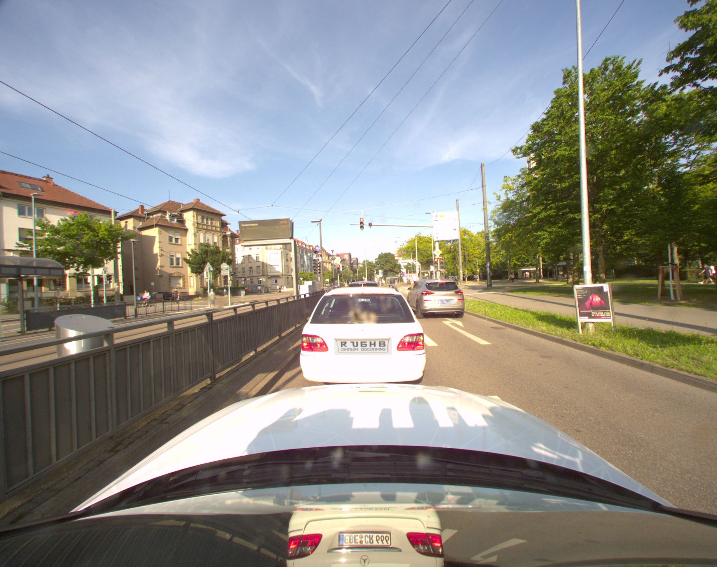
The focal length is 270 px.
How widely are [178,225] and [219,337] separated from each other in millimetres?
53393

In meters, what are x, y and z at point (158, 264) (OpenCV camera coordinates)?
(-33.58, -2.81, 43.83)

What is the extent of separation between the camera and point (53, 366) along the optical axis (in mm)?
6013

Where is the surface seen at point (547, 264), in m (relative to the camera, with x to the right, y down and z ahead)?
(12.22, -1.15, 17.80)

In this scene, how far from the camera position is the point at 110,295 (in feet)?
120

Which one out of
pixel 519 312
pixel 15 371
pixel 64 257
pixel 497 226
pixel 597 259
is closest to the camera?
pixel 15 371

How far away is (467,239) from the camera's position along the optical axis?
49.4m

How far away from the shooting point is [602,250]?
13878 mm

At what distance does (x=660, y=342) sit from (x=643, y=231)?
11.8 metres

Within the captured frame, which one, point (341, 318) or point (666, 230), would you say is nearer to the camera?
point (341, 318)

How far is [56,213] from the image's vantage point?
33.6m

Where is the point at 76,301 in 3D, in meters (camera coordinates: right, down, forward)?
(-33.20, 2.19, 30.98)

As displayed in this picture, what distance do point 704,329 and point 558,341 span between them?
2929 millimetres

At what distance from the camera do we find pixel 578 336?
6388mm

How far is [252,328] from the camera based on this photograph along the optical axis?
506 cm

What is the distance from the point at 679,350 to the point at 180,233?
57646 mm

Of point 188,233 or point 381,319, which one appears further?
point 188,233

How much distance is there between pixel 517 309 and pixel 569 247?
24.9ft

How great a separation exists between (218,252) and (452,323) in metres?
42.2

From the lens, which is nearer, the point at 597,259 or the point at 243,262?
the point at 597,259

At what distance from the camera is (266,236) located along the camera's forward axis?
340 inches

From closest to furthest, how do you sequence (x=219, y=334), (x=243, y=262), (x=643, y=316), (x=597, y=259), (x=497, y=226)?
1. (x=219, y=334)
2. (x=643, y=316)
3. (x=597, y=259)
4. (x=497, y=226)
5. (x=243, y=262)

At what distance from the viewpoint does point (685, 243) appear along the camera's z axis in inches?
557
